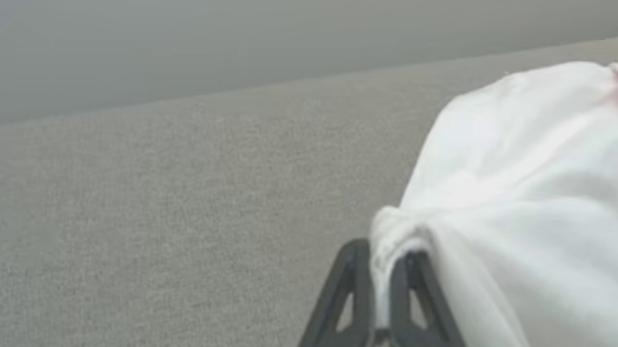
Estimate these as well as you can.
Q1. Let me know whether the spot at pixel (393, 35) is farther from the camera than 21in. (Y/N)
A1. Y

Q2. I'd like the distance from the camera to the spot at pixel (71, 289).
A2. 13.1in

Q3. Need depth of the spot at pixel (330, 7) from the camera.
A3. 26.9in

